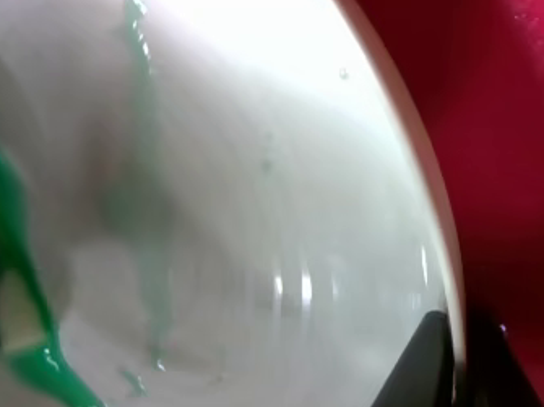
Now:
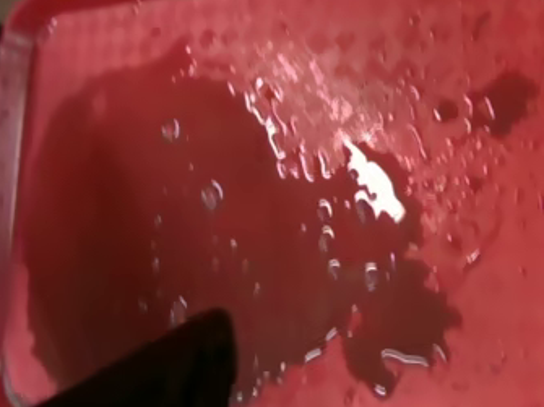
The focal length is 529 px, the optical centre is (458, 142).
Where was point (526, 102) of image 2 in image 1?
out of view
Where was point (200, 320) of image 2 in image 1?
on the gripper
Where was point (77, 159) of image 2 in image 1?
out of view
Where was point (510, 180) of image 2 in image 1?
out of view
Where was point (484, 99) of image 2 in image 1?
out of view
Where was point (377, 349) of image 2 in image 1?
out of view
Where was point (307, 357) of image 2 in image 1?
out of view
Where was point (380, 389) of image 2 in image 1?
out of view
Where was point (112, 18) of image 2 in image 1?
out of view
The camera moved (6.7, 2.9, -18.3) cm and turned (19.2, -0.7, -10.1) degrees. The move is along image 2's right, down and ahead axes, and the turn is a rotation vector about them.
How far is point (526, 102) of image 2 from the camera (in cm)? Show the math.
In image 1: out of view, so can't triangulate
Depth ~ 22.7 cm
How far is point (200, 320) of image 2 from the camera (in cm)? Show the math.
In image 1: it moves with the camera, so can't triangulate
Depth ~ 8.4 cm
